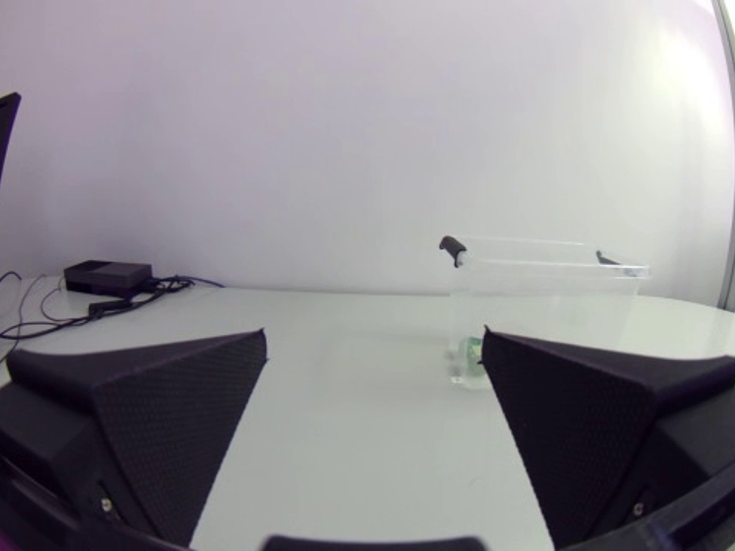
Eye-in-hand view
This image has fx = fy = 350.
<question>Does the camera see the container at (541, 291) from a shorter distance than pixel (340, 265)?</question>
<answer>Yes.</answer>
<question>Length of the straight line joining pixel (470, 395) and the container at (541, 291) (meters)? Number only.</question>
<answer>0.159</answer>
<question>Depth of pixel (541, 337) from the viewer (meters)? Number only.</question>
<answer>0.394</answer>
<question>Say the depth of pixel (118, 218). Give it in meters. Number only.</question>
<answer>0.747</answer>
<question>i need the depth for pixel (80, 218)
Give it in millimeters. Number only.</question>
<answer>740</answer>
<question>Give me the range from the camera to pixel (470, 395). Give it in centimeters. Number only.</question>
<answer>41.4</answer>
